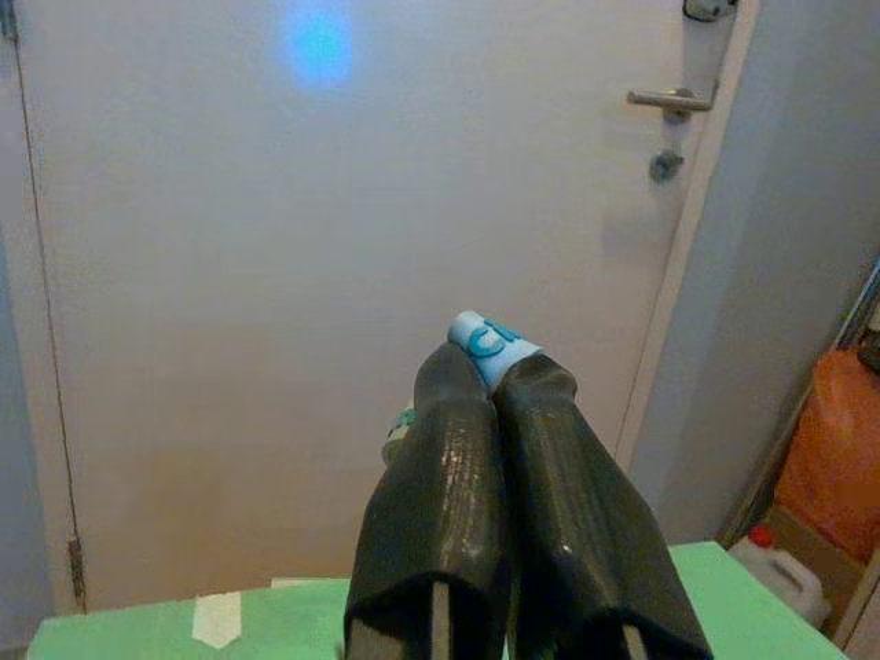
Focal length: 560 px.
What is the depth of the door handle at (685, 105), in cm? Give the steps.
True size ≈ 11.1 cm
Endpoints: (638, 105), (712, 105)
Size in pixels = 712 - 638 = 74 px
Distance from the camera = focal length × true size / size in pixels = 560 × 11.1 / 74 = 84.0 cm
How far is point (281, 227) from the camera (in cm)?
74.2
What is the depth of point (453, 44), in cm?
71.4
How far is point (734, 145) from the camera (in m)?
0.868
